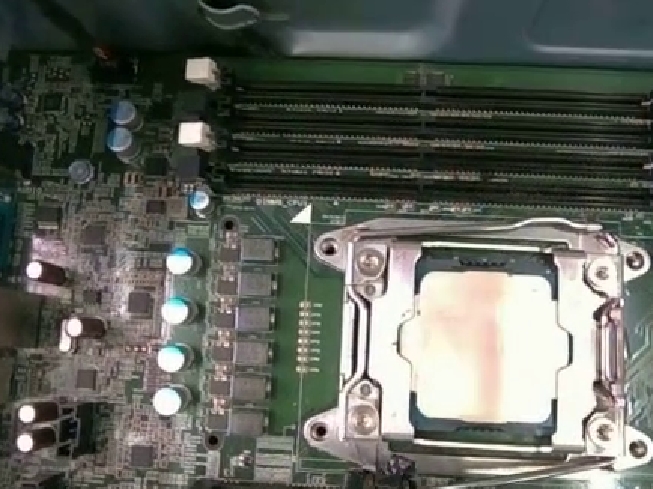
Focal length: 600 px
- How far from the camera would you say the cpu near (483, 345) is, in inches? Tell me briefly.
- The cpu near (483, 345) has a depth from the camera of 6.8in.
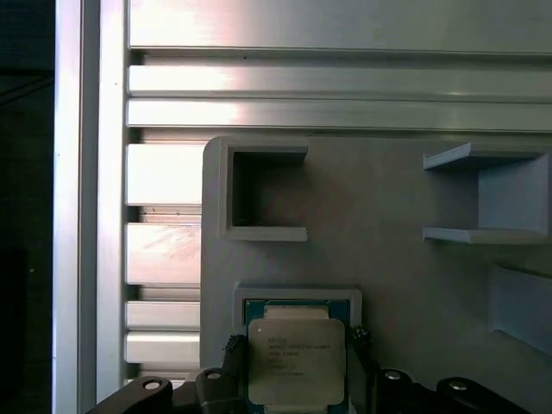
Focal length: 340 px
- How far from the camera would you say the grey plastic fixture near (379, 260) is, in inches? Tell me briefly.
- The grey plastic fixture near (379, 260) has a depth from the camera of 6.6in.
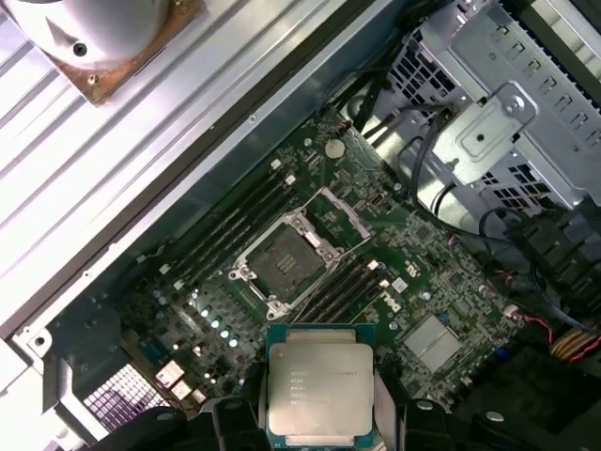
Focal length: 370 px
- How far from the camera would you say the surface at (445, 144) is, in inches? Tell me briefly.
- The surface at (445, 144) has a depth from the camera of 11.6in.
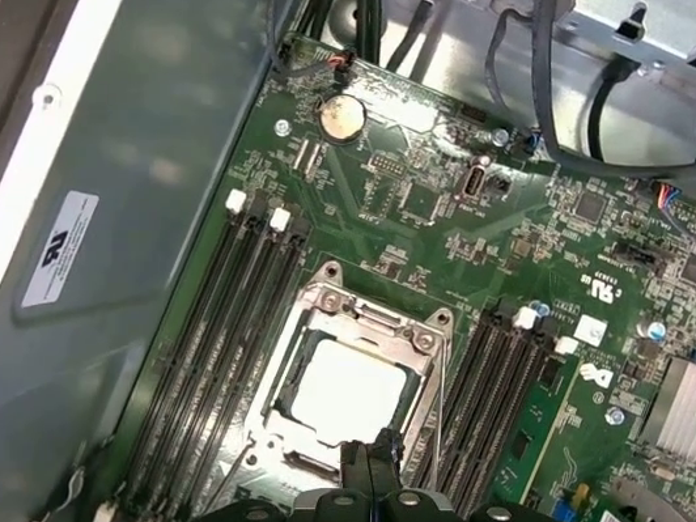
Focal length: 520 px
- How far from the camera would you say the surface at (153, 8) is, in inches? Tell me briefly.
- The surface at (153, 8) has a depth from the camera of 4.8in.
